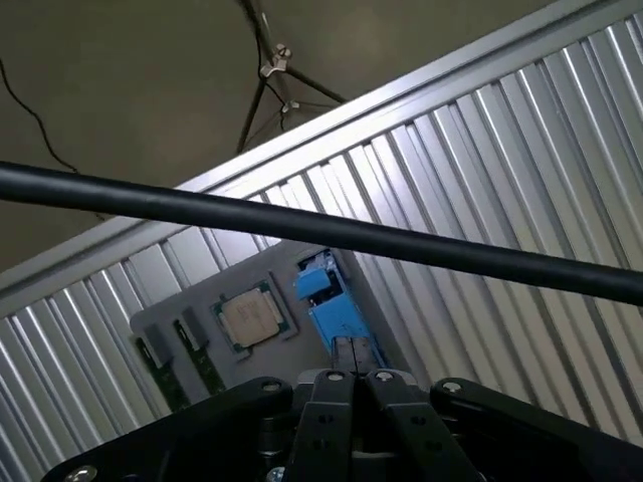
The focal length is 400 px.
(1) Depth of the point at [255, 163] from the viewer (millimeters)?
Solution: 344
(2) From where this photo was taken, how far away is the point at [322, 74] (millimeters)?
Solution: 1173
(3) Work out how far the disk @ [327, 302] is from the camera's viewpoint. (Unit: millimeters)
Solution: 185
(4) So how far away from us is the point at [413, 364] in this picture (millimeters)?
Solution: 353
(5) which one is more distant the point at [241, 58] or the point at [201, 370]
Solution: point at [241, 58]
(6) Camera-to-point at [64, 432] range (millimeters)?
Solution: 367
